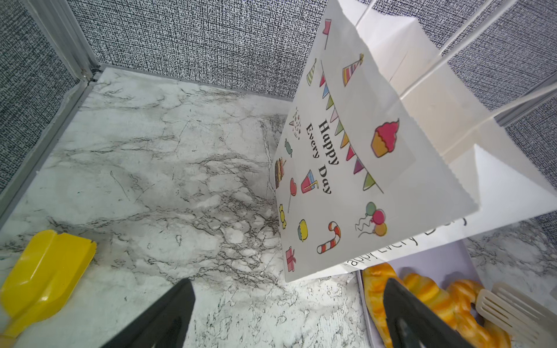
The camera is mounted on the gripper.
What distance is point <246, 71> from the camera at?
around 19 inches
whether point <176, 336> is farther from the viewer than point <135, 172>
no
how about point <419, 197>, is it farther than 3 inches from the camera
yes
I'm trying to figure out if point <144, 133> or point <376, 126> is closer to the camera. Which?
point <376, 126>
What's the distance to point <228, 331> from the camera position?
around 10 inches
